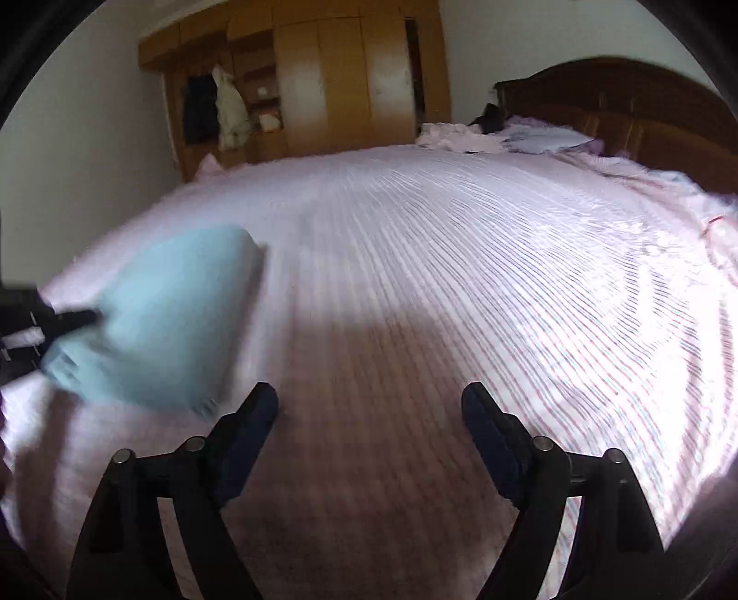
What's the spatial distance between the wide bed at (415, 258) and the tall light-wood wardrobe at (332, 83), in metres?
Best guess: 2.685 m.
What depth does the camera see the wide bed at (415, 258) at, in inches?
The wide bed at (415, 258) sits about 9.6 in away.
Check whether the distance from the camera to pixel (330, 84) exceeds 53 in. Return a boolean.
True
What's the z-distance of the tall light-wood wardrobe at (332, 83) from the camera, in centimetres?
The tall light-wood wardrobe at (332, 83) sits about 196.5 cm away.
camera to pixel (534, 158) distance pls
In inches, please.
Roughly 29.7 in.
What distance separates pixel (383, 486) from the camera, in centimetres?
Depth: 9.6 cm.
